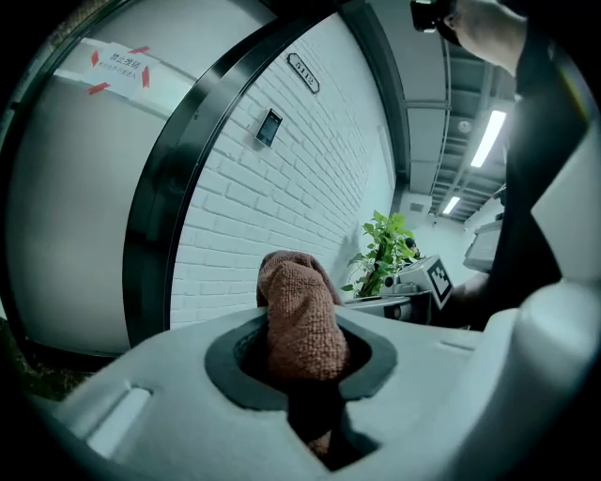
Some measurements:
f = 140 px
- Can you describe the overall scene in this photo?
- A fisheye view shows an indoor corridor with a white brick wall, a dark-framed panel or door, and long ceiling lights. A brown cloth sticks up through a dark-rimmed opening in the pale device in the foreground. Behind it are a leafy green plant, a device with a black-and-white square marker, and part of a person in dark clothing.
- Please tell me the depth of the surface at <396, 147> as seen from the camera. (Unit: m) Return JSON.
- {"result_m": 2.198}
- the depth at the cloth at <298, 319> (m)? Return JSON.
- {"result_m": 0.065}
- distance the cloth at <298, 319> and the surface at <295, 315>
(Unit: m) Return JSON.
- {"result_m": 0.003}
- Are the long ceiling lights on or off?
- They are on.
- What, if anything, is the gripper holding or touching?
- It appears to be holding a brown, towel-like cloth.
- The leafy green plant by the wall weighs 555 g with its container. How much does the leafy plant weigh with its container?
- 555 g
